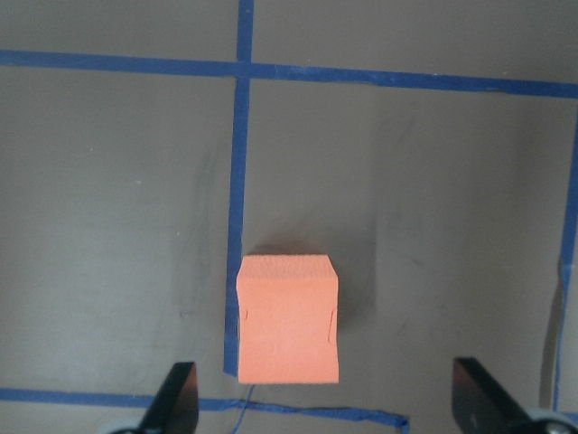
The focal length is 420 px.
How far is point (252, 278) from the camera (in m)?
0.24
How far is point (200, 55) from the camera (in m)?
0.28
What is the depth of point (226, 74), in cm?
27.9
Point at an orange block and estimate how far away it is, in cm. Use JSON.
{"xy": [287, 293], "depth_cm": 24.4}
